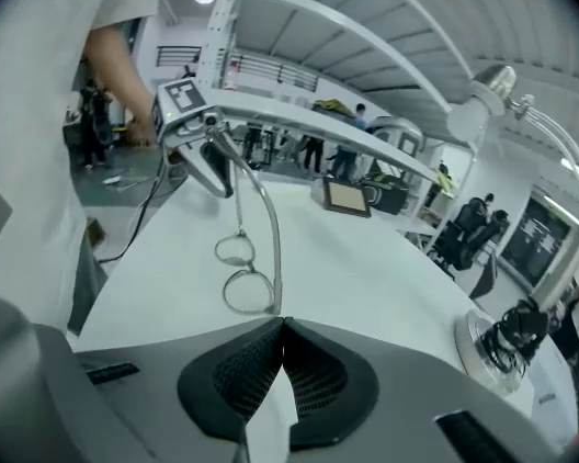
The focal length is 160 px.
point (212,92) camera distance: 0.383 metres
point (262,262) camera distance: 0.219 metres
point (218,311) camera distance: 0.145 metres
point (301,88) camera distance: 4.067 metres
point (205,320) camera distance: 0.133 metres
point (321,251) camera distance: 0.274 metres
